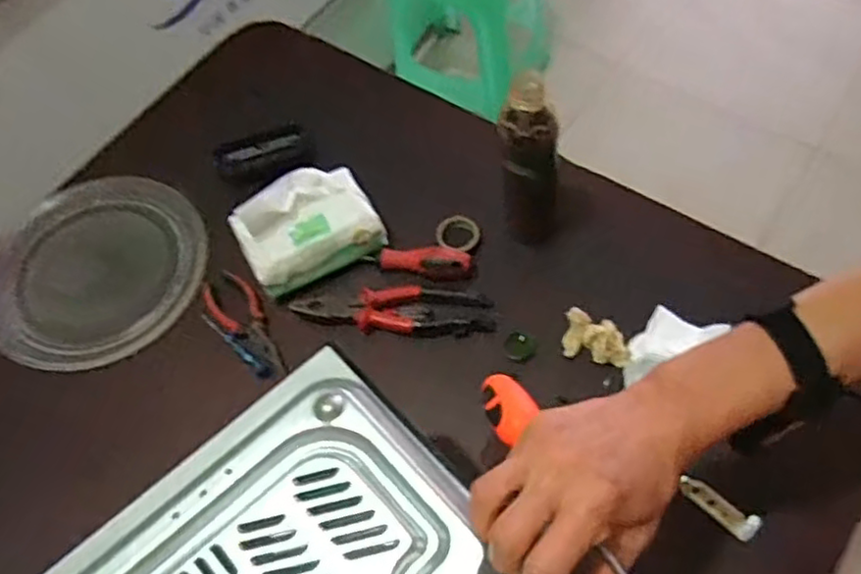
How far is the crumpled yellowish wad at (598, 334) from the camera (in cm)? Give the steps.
Edge pixels: (562, 336), (628, 350)
True span across the view ~ 7.1 cm
Span in pixels = sqrt((628 - 562)**2 + (350 - 336)**2) = 67 px
Focal length ~ 670 px
Depth = focal length * true span / span in pixels = 670 * 7.1 / 67 = 71.0 cm
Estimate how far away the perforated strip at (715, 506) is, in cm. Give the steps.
Edge pixels: (680, 485), (756, 534)
True span across the view ~ 8.5 cm
Span in pixels = sqrt((756 - 680)**2 + (534 - 485)**2) = 90 px
Depth = focal length * true span / span in pixels = 670 * 8.5 / 90 = 63.3 cm
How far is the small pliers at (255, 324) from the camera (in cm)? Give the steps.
Edge pixels: (223, 270), (264, 379)
True span across the view ~ 12.5 cm
Span in pixels = sqrt((264 - 223)**2 + (379 - 270)**2) = 116 px
Depth = focal length * true span / span in pixels = 670 * 12.5 / 116 = 72.2 cm
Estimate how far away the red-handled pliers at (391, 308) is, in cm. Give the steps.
Edge pixels: (290, 310), (493, 310)
True span across the view ~ 21.4 cm
Span in pixels = 493 - 290 = 203 px
Depth = focal length * true span / span in pixels = 670 * 21.4 / 203 = 70.6 cm
